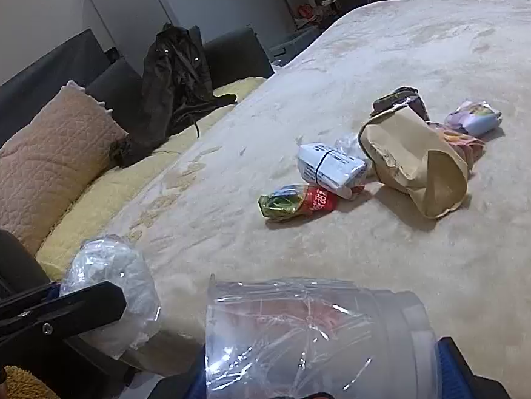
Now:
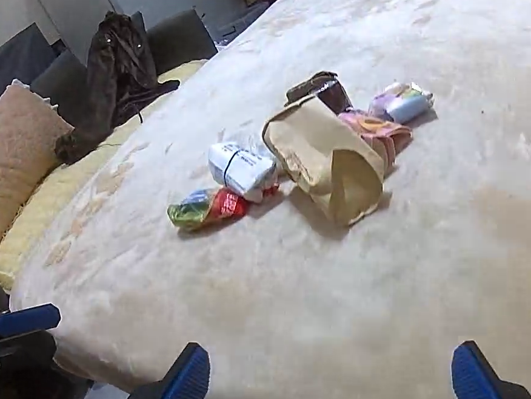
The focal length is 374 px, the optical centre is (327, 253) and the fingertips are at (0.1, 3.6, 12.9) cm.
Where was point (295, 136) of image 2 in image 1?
[389, 138]
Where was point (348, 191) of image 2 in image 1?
[438, 189]
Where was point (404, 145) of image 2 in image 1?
[478, 156]
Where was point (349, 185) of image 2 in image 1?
[439, 184]
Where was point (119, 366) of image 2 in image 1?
[204, 341]
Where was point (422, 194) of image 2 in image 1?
[497, 196]
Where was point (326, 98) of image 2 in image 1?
[408, 111]
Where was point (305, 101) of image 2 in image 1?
[398, 108]
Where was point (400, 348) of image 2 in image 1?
[490, 318]
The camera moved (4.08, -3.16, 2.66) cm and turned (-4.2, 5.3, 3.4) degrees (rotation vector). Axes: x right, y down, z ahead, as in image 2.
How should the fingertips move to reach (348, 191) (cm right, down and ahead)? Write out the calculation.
Match in image 1: (438, 189)
Lens distortion: too large to triangulate
Estimated depth: about 25.0 cm
Right of the camera = (x - centre x) * depth / focal length = (348 - 327) * 25.0 / 374 = 1.4 cm
Down from the camera = (y - centre y) * depth / focal length = (191 - 253) * 25.0 / 374 = -4.1 cm
From the fingertips = (right, down, depth) - fingertips = (1.4, -4.1, 25.0) - (0.1, 3.6, 12.9) = (1.3, -7.7, 12.1) cm
If I closed now, would that point be between the fingertips? no
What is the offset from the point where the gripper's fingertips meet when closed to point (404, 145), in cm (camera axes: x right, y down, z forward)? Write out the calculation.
Match in image 1: (478, 156)
Lens distortion: too large to triangulate
Estimated depth: about 30.1 cm
Right of the camera: about 6.5 cm
Down from the camera: about -9.1 cm
From the fingertips = (right, down, depth) - fingertips = (6.5, -9.1, 30.1) - (0.1, 3.6, 12.9) = (6.4, -12.7, 17.2) cm
If I closed now, would that point be between the fingertips? no
